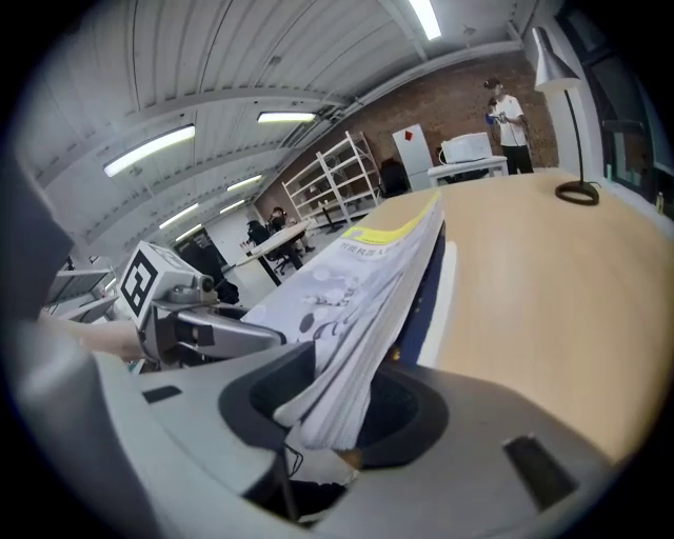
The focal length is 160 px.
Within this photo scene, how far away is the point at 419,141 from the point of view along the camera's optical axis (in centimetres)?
212.3

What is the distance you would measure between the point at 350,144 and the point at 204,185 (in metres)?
4.11

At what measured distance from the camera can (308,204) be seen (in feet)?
17.45

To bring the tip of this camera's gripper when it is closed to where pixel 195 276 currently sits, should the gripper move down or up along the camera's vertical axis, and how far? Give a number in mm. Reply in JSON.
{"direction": "up", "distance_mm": 43}

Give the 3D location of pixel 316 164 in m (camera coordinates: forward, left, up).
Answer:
(3.881, 0.525, 2.840)

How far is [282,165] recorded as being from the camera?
5.07 m

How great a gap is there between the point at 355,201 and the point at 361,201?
0.21 metres

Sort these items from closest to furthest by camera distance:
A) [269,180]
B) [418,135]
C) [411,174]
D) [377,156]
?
[418,135] → [411,174] → [377,156] → [269,180]

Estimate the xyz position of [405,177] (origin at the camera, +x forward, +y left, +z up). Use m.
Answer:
(2.986, -1.517, 1.963)

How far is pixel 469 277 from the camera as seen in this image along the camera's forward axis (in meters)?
0.19

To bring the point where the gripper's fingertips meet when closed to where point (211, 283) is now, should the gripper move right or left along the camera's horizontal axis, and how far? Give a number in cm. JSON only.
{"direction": "left", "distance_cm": 15.3}

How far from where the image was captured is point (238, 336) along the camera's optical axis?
0.12 m

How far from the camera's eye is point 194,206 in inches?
134.89

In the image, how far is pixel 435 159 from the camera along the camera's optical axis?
2.56 meters

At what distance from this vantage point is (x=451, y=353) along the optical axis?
12.6cm

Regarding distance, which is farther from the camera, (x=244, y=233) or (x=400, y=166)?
(x=244, y=233)

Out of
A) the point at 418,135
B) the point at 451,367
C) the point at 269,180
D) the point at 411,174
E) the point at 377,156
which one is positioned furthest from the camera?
the point at 269,180

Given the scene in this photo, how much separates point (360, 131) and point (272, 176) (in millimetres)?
3925

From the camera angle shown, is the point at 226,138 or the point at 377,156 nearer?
the point at 226,138

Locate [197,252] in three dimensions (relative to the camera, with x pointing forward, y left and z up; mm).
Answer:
(1356, 1455, 170)

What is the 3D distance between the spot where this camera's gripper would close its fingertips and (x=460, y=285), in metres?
0.20

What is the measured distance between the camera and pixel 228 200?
534.0cm

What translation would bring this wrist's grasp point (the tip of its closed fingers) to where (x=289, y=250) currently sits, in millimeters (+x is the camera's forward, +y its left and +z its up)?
(1671, 529, 263)

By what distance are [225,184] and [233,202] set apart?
1268mm

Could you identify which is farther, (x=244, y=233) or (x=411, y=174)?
(x=244, y=233)

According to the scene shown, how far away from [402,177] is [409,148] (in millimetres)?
697

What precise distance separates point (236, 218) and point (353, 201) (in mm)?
4736
